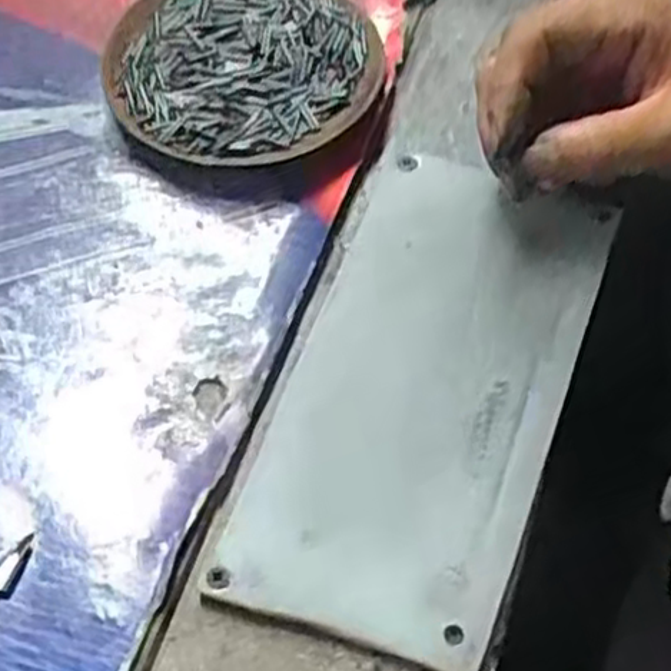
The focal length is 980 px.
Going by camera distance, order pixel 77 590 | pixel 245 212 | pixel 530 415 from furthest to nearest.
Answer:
pixel 245 212
pixel 530 415
pixel 77 590

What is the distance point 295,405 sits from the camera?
0.35 meters

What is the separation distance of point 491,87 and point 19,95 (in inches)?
8.06

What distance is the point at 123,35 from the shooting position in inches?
17.14

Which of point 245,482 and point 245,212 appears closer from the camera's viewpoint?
point 245,482

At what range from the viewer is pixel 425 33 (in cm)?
46.5

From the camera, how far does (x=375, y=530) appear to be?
0.33m

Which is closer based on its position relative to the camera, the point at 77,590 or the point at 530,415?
the point at 77,590

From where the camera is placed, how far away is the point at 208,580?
12.39 inches

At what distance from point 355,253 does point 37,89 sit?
0.16 m

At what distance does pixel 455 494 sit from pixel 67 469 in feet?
0.44

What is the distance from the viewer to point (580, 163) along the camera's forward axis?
1.181ft

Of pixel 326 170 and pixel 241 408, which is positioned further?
pixel 326 170

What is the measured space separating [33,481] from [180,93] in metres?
0.18

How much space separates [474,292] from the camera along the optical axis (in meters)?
0.38

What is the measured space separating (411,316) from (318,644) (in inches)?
5.04

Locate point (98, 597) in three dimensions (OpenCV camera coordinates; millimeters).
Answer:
(-78, 86, 312)

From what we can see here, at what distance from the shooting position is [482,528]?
1.066 feet

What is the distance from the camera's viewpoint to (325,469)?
1.105ft

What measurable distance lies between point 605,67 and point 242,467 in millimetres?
193

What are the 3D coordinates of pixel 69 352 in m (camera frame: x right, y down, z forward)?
(-0.100, 0.006, 0.359)

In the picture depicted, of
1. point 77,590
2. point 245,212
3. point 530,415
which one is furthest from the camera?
point 245,212

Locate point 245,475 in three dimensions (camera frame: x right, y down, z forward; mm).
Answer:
(-31, 49, 336)
